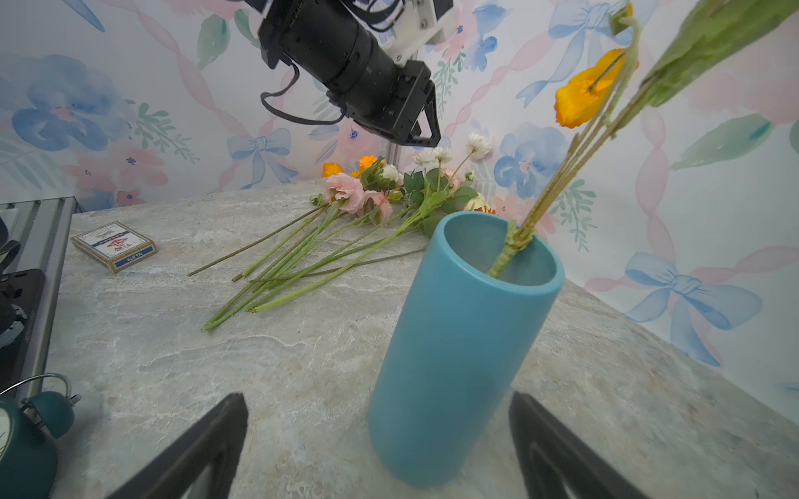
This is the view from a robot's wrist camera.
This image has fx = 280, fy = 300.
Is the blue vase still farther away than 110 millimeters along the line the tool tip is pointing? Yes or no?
no
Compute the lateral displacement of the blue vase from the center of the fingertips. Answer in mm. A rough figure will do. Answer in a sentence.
The lateral shift required before the jaws line up with the blue vase is 49 millimeters right.
